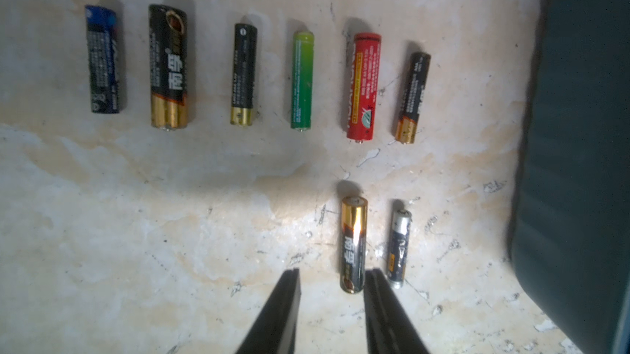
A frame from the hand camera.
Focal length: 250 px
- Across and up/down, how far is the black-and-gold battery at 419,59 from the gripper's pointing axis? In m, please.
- Move 0.04 meters to the right and 0.07 meters up.
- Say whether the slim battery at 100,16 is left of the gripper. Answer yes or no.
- yes
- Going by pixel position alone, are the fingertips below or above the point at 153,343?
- The fingertips appear above the point at 153,343 in the photo.
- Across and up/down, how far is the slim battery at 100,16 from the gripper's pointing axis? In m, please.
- To line the gripper up with the slim battery at 100,16 in its own frame, it should move 0.10 meters to the left and 0.08 meters up.
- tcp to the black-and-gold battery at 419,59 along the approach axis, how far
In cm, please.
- Close to 6 centimeters.
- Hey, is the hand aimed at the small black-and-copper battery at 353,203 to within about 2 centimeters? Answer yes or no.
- yes
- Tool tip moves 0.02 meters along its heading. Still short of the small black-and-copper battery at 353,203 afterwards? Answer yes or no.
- yes
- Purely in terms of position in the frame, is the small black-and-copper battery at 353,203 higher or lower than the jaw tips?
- The small black-and-copper battery at 353,203 is higher in the frame.
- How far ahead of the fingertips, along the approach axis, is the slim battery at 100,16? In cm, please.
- Close to 5 centimeters.
